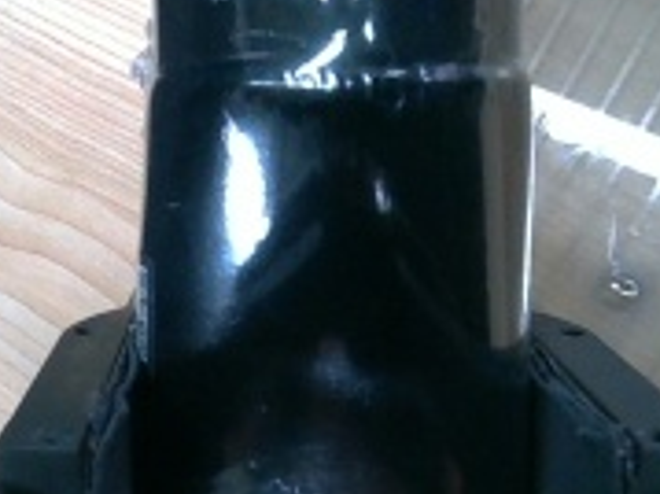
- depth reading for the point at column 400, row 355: 82 mm
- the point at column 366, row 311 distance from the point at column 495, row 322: 14 mm
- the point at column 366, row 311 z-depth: 81 mm
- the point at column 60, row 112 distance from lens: 269 mm
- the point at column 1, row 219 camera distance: 275 mm
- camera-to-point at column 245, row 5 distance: 82 mm
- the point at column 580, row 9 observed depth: 211 mm
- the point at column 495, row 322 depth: 85 mm
